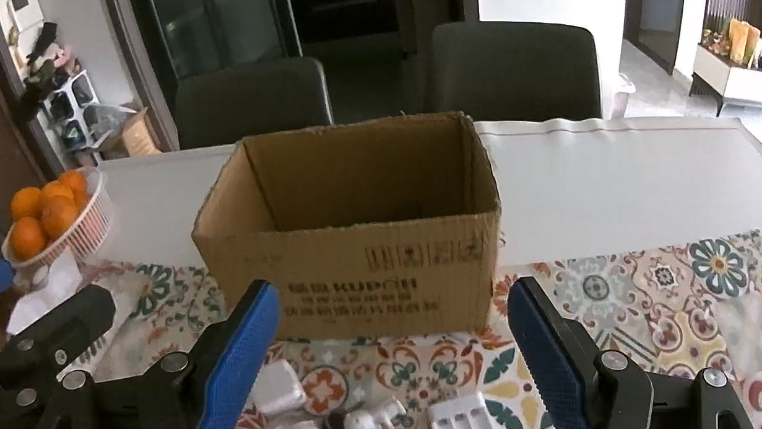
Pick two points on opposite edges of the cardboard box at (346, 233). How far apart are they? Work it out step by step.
Real span ≈ 20.4 cm
Opposite edges: (340, 125), (353, 338)
Span in the image = √((353 - 340)² + (338 - 125)²) = 213 px
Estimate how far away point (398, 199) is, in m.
0.42
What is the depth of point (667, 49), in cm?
247.4
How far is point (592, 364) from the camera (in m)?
0.07
